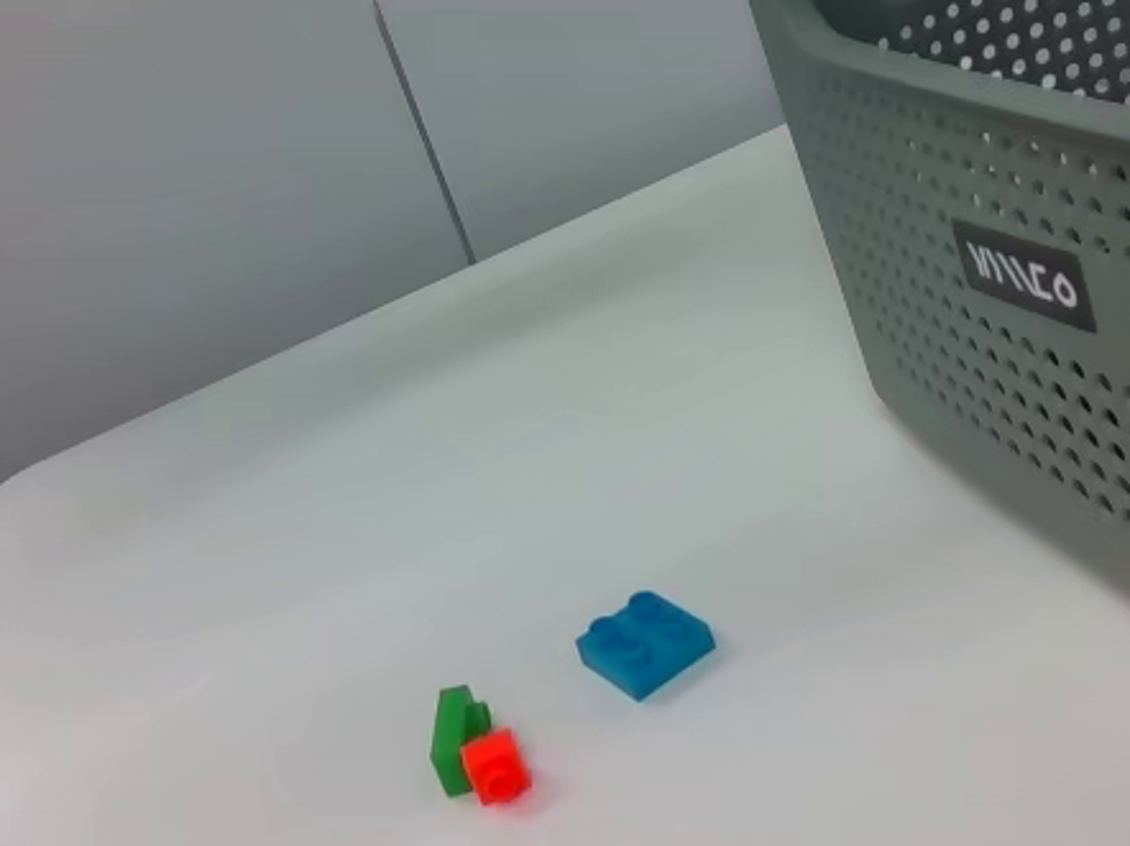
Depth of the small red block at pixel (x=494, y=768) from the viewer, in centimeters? 46.0 centimeters.
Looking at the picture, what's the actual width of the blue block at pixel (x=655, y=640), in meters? 0.034 meters.
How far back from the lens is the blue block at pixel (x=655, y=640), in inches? 19.4 inches.
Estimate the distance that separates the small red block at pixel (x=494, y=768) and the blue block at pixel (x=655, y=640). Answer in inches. 2.7 inches.
